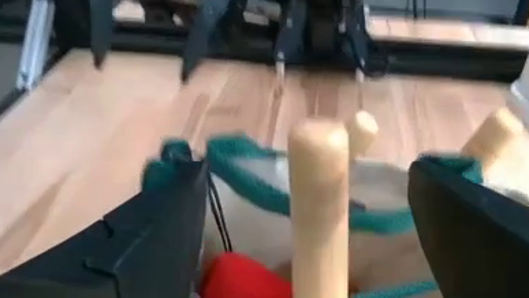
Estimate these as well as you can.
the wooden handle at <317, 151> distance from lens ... 10.9 cm.
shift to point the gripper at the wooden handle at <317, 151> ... Right: 0.0 cm, up: 0.6 cm.
